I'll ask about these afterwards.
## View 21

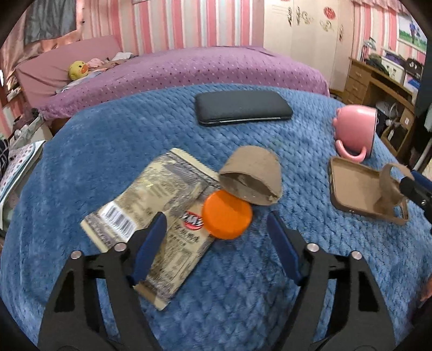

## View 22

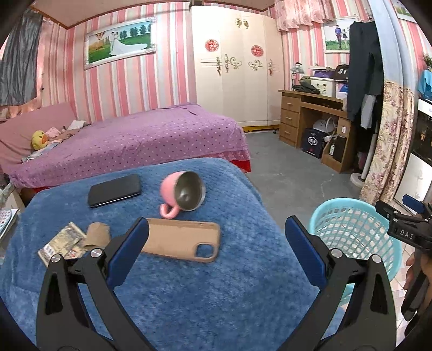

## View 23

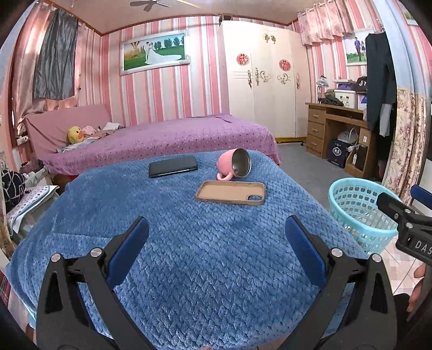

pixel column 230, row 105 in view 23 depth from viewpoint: 2.371 m.
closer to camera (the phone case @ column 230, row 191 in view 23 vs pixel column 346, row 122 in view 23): The phone case @ column 230, row 191 in view 23.
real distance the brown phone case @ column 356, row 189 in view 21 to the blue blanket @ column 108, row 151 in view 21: 0.322 m.
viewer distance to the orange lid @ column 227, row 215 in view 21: 0.121 m.
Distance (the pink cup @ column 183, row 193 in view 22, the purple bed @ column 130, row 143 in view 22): 0.755 m.
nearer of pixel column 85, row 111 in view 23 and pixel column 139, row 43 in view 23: Pixel column 85, row 111 in view 23.
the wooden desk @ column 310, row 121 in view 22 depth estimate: 1.826 m.
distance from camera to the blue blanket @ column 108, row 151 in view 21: 0.194 m.
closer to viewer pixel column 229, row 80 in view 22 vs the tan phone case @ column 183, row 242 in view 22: The tan phone case @ column 183, row 242 in view 22.
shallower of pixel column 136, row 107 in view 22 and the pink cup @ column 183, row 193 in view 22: The pink cup @ column 183, row 193 in view 22.
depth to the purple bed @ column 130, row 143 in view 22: 0.923 m.
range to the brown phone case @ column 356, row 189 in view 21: 0.144 m.
